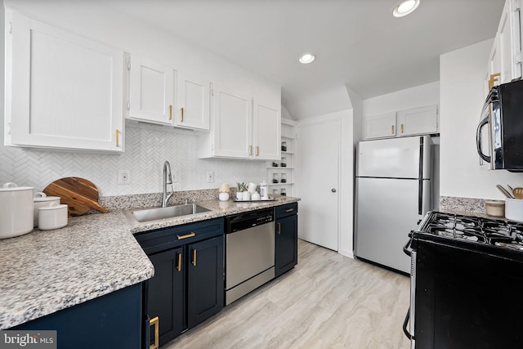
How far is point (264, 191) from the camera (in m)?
2.37
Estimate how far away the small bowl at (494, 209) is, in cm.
161.8
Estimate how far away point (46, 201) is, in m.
1.20
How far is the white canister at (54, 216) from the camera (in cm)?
110.8
